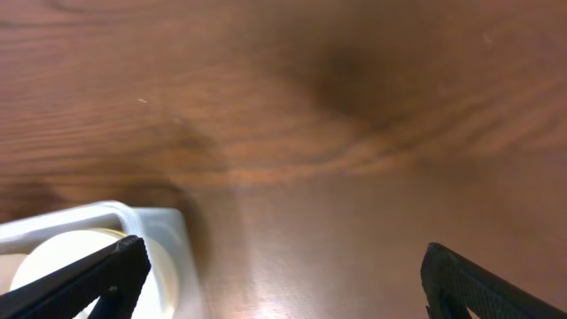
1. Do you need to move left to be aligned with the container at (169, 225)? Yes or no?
Yes
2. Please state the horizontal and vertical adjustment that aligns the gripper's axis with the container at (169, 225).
Shift 110 millimetres to the left and 105 millimetres down.
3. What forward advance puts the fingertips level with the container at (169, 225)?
Roughly 156 millimetres ahead of the tips.
